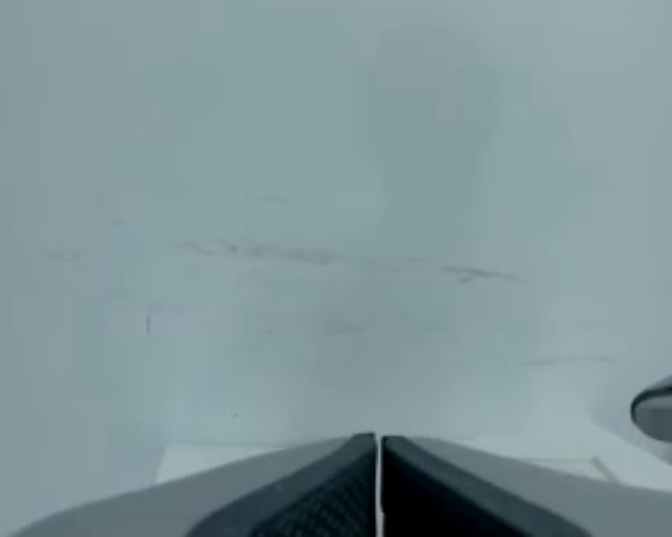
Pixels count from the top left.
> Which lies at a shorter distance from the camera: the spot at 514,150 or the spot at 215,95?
The closer one is the spot at 215,95.
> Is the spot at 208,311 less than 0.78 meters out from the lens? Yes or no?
yes
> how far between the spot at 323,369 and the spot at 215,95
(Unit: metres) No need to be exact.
0.42 meters
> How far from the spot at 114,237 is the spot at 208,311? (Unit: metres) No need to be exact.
Somewhere around 0.16 meters.
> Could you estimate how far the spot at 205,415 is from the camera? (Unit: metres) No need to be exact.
Estimated at 0.51 meters.
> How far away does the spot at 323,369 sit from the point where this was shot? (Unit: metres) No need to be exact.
It's roughly 0.53 meters from the lens.
